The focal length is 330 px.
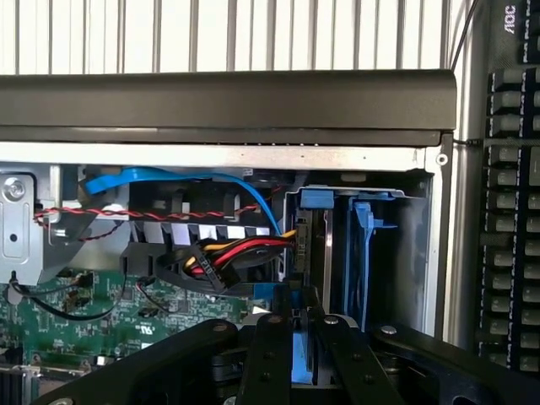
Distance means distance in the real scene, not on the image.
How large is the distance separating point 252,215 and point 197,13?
0.807ft

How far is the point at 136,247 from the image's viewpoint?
0.814ft

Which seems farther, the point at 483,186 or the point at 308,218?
the point at 483,186

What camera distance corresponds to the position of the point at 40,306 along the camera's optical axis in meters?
0.317

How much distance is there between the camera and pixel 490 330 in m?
0.275

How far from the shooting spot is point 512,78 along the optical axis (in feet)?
0.875

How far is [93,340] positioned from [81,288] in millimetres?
55

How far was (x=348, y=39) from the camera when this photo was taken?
32.6 centimetres

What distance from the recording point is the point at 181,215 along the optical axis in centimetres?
21.0

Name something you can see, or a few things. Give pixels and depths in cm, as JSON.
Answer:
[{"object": "disk", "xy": [325, 244], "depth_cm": 17.5}]

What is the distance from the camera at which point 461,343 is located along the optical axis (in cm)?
30.7

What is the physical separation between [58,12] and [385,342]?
44.9 centimetres

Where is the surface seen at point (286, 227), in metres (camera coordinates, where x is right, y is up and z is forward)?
(0.009, -0.011, 0.174)

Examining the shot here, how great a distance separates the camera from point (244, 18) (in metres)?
0.338

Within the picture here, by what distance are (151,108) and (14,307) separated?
1.073 feet

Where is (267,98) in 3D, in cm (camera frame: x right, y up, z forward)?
(-0.1, 5.0, 15.4)

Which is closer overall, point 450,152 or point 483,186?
point 450,152
